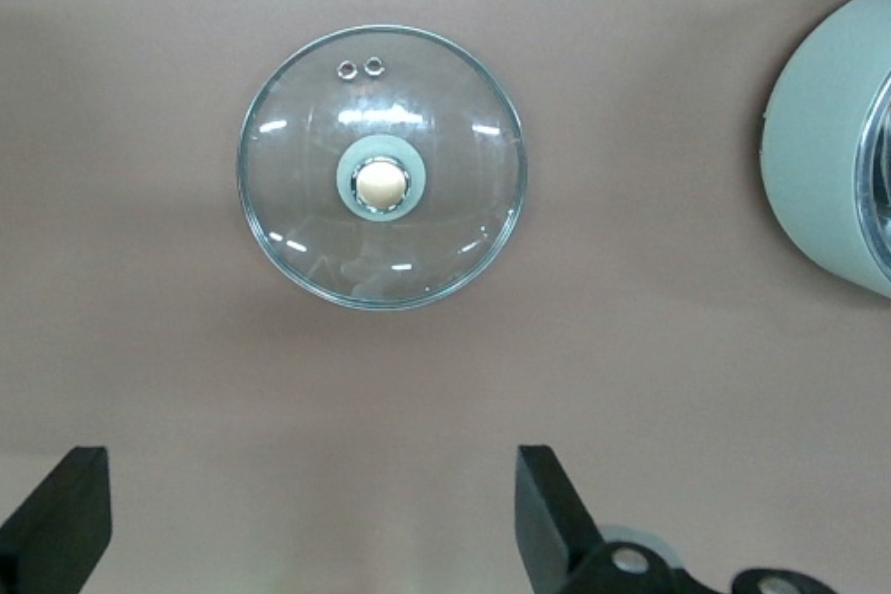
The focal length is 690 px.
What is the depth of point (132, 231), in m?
0.590
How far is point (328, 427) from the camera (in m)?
0.626
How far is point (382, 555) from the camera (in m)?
0.655
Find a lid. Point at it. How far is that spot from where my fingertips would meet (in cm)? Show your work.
Where the fingertips would meet: pixel (315, 461), depth ~ 16.4 cm
Lid: pixel (382, 157), depth ~ 53.1 cm
Ahead = object depth - fingertip depth = 53.1 - 16.4 = 36.7 cm
Right of the fingertips ~ 2.9 cm
Down from the fingertips ~ -9.5 cm
Straight-line distance = sqrt(ahead**2 + right**2 + down**2) = sqrt(36.7**2 + 2.9**2 + (-9.5)**2) = 38.0 cm
